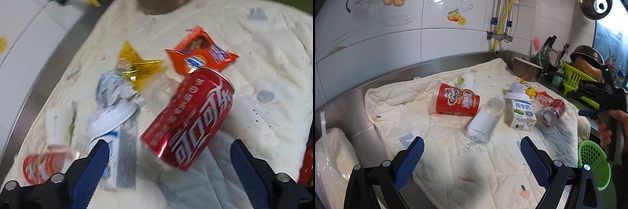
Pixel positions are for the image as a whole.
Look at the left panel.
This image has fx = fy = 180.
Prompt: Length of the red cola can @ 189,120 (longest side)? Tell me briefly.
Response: The longest side of the red cola can @ 189,120 is approximately 10.4 centimeters.

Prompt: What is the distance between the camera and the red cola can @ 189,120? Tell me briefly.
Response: The range from the camera to the red cola can @ 189,120 is 16.8 centimeters.

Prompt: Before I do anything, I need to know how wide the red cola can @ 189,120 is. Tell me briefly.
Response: To fit around the red cola can @ 189,120, the fingers should spread 5.9 centimeters.

